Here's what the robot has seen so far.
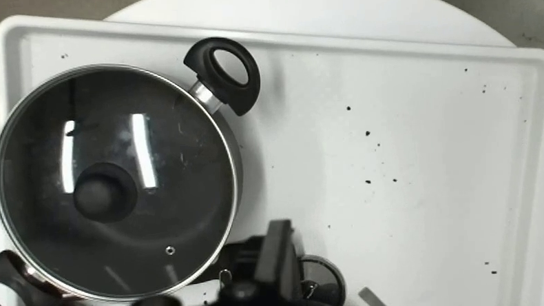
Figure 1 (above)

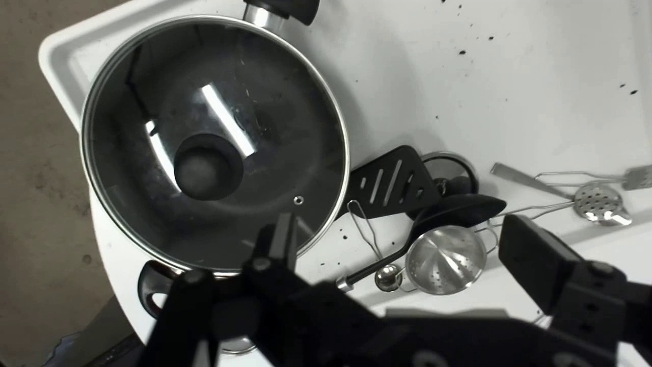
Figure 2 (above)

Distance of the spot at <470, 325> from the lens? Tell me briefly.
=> Maybe 93 mm.
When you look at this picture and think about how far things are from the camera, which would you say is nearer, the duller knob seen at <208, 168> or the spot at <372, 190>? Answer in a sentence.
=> It looks like the duller knob seen at <208, 168> is nearer.
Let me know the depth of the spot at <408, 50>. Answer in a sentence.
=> It's about 403 mm away.
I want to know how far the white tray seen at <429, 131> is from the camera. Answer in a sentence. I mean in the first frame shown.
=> The camera is 585 mm from the white tray seen at <429, 131>.
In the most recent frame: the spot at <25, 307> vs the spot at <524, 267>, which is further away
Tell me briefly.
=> Farther: the spot at <25, 307>
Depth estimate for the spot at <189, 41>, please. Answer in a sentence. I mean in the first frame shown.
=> It's 616 mm away.
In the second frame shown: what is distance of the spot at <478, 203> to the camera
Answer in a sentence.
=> The camera is 406 mm from the spot at <478, 203>.
